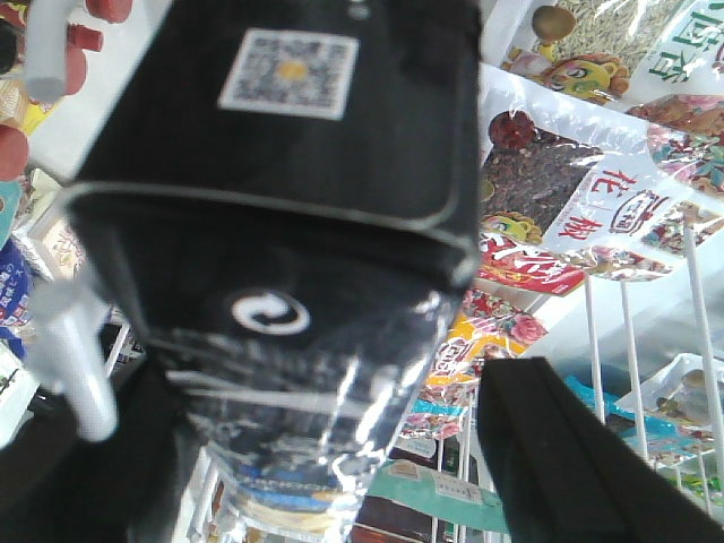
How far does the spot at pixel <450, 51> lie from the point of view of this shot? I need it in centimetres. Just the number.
6.6
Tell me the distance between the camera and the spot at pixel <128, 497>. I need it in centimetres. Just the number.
7.8
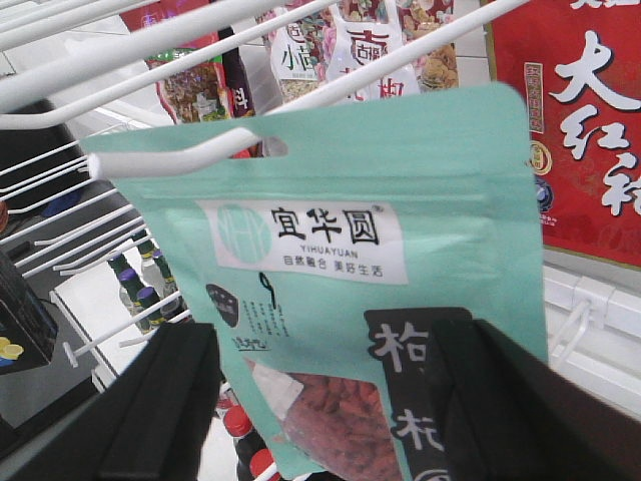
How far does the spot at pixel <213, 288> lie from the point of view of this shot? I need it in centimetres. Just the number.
18.0
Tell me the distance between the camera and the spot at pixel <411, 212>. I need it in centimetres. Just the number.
12.2
